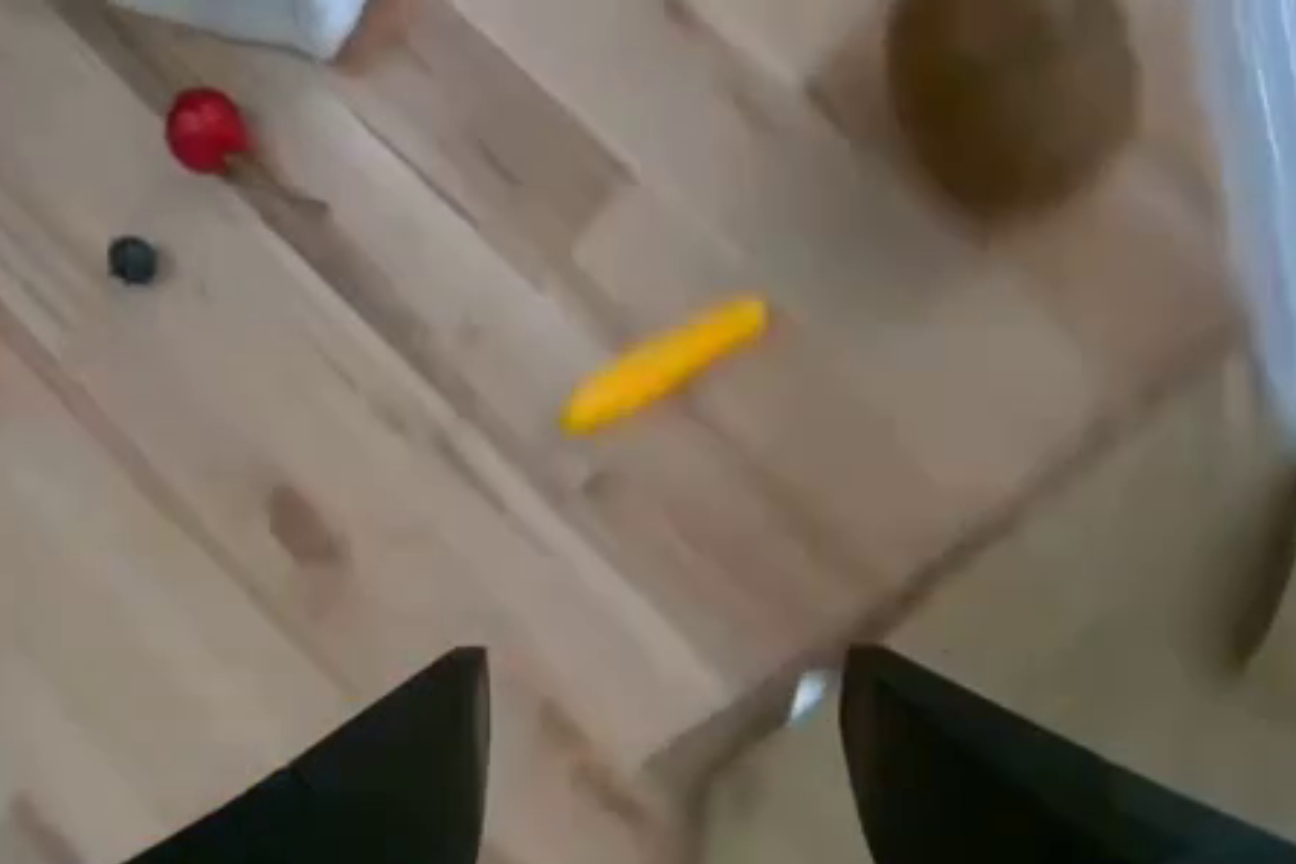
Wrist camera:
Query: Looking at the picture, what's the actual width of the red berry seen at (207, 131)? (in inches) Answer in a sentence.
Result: Edge to edge, the red berry seen at (207, 131) spans 0.9 inches.
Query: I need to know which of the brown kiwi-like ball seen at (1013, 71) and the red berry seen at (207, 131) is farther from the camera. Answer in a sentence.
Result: Between the brown kiwi-like ball seen at (1013, 71) and the red berry seen at (207, 131), the greater distance from the camera belongs to the red berry.
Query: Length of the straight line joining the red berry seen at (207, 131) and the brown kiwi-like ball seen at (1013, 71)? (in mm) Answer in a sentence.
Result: The red berry seen at (207, 131) and the brown kiwi-like ball seen at (1013, 71) sit about 225 millimetres from each other.
